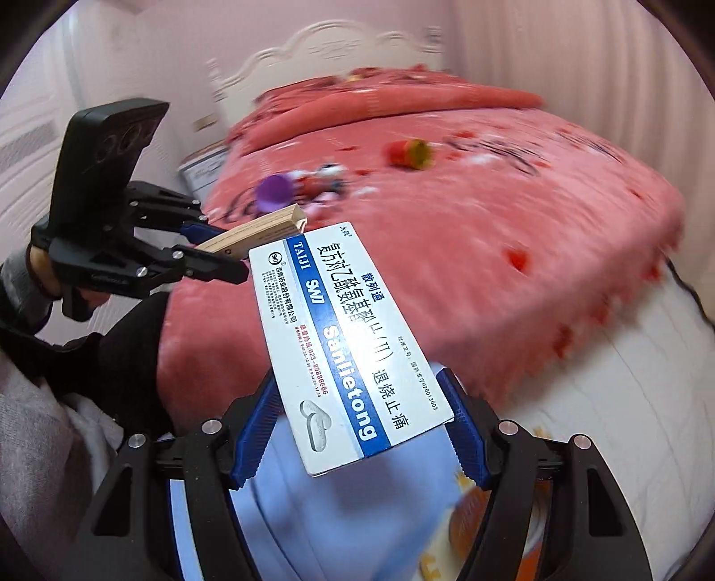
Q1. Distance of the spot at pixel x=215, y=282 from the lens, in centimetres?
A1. 34.8 centimetres

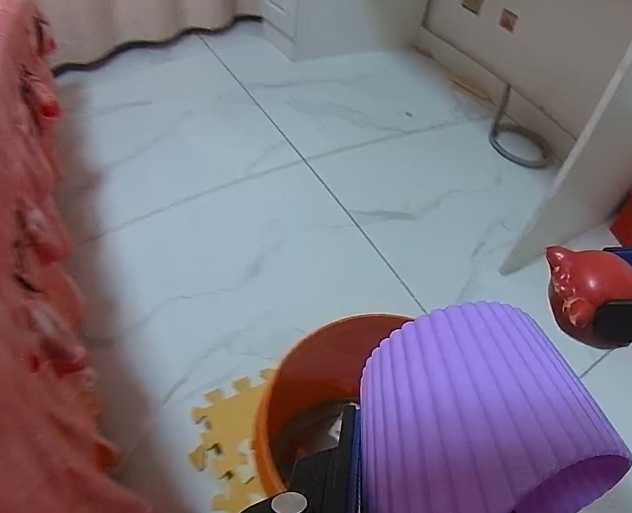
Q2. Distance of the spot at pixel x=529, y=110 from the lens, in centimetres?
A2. 127.1 centimetres

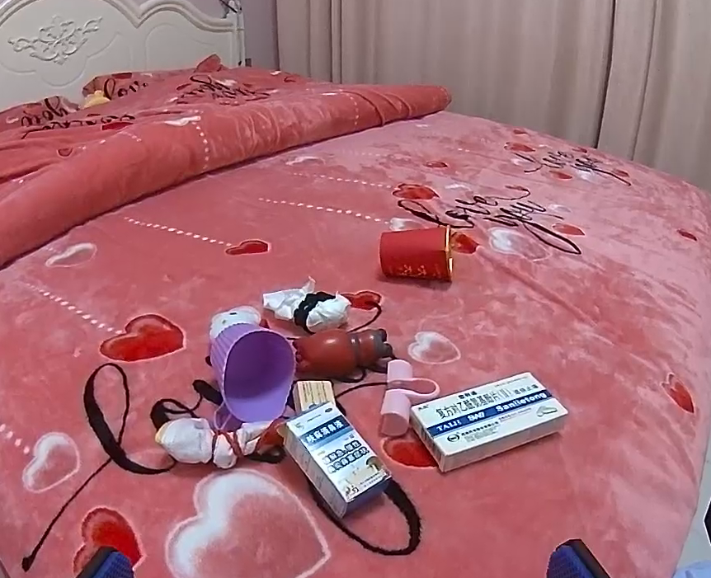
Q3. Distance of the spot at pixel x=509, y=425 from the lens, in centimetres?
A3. 34.6 centimetres

